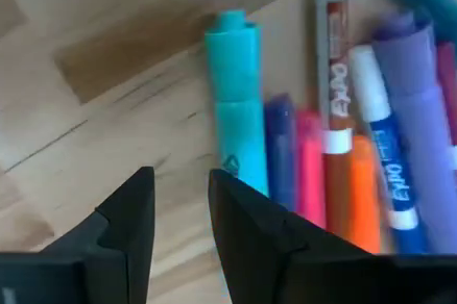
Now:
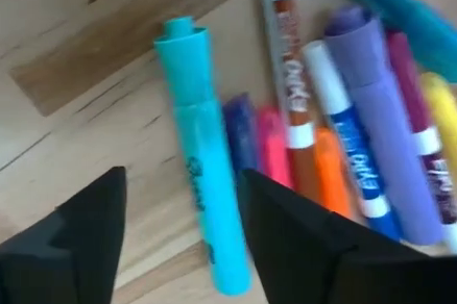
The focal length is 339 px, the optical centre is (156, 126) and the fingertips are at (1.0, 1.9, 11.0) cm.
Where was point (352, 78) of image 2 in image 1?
[395, 86]
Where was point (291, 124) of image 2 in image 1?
[330, 129]
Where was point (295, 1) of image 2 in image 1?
[348, 3]
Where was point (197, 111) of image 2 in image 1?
[240, 109]
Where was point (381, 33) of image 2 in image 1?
[431, 42]
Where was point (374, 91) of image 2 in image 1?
[416, 100]
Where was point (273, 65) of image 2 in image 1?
[319, 67]
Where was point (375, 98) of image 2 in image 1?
[417, 108]
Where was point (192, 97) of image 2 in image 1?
[236, 94]
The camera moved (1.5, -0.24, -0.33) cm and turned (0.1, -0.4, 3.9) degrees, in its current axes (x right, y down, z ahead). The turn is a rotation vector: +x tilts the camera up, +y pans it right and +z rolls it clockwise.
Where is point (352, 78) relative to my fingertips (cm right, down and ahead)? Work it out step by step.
Same point in image 1: (395, 86)
Lens distortion: small
Without the rotation = (395, 86) rotated by (-0.1, 0.4, -3.9) degrees = (395, 70)
Parallax in x = 395 − 352 = 43 px
Pixels from centre = 395 − 156 = 239 px
Depth = (focal length × move right − pixels from centre × move ahead) / parallax = (339 × 1.5 − 239 × (-0.33)) / 43 = (508.5 − (-78.87)) / 43 = 587.37 / 43 = 13.7 cm
Right of the camera = (x − centre x) × depth / focal length = (352 − 156) × 13.7 / 339 = 7.9 cm
Down from the camera = (y − centre y) × depth / focal length = (78 − 126) × 13.7 / 339 = -1.9 cm
From the fingertips = (right, down, depth) − fingertips = (7.9, -1.9, 13.7) − (1.0, 1.9, 11.0) = (6.9, -3.8, 2.7) cm
Is that point where the fingertips would close? no
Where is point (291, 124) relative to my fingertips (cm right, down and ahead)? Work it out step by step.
Same point in image 1: (330, 129)
Lens distortion: small
Without the rotation = (330, 129) rotated by (-0.1, 0.4, -3.9) degrees = (333, 118)
Parallax in x = 333 − 291 = 42 px
Pixels from centre = 333 − 156 = 177 px
Depth = (focal length × move right − pixels from centre × move ahead) / parallax = (339 × 1.5 − 177 × (-0.33)) / 42 = (508.5 − (-58.41)) / 42 = 566.91 / 42 = 13.5 cm
Right of the camera = (x − centre x) × depth / focal length = (291 − 156) × 13.5 / 339 = 5.4 cm
Down from the camera = (y − centre y) × depth / focal length = (124 − 126) × 13.5 / 339 = -0.1 cm
From the fingertips = (right, down, depth) − fingertips = (5.4, -0.1, 13.5) − (1.0, 1.9, 11.0) = (4.4, -2.0, 2.5) cm
Is that point where the fingertips would close? no
